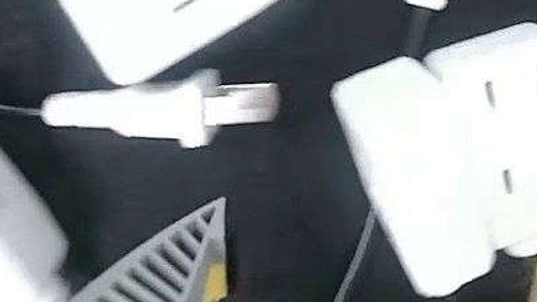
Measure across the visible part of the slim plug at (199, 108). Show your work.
Physical span ≈ 5.1 cm
Opposite edges: (81, 127), (279, 96)
Apparent span = √((279 - 81)² + (127 - 96)²) = 200 px
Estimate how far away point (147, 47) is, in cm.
12.4
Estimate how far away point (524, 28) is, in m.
0.14
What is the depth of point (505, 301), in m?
0.17
